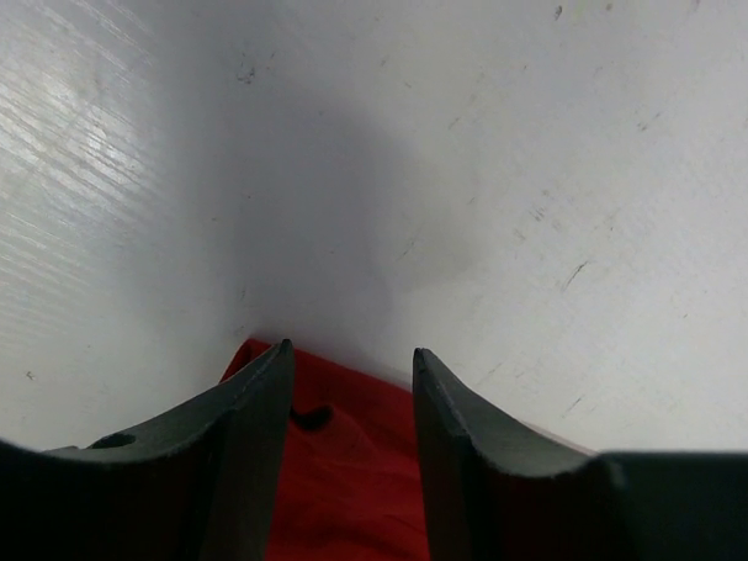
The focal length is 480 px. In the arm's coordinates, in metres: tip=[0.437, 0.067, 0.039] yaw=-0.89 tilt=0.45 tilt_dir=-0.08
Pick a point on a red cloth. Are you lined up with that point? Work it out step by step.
Red cloth: at (346, 520)
Where the gripper would land: (331, 311)
Error right in the image ≈ 0.001 m
Error up in the image ≈ -0.114 m
Image right, in the arm's axes = (cos(yaw), sin(yaw)) = (cos(-0.89), sin(-0.89)) = (0.629, -0.777)
Image up, in the arm's axes = (-sin(yaw), cos(yaw)) = (0.777, 0.629)
Move = error right × image right + error up × image up = 0.001 × (0.629, -0.777) + (-0.114) × (0.777, 0.629) = (-0.088, -0.072) m
New position = tip + move = (0.437, 0.067) + (-0.088, -0.072) = (0.349, -0.005) m
Distance to move = √((-0.088)² + (-0.072)²) = 0.114 m
Lined up (within 0.02 m)? 0.114 ≥ 0.02, so no
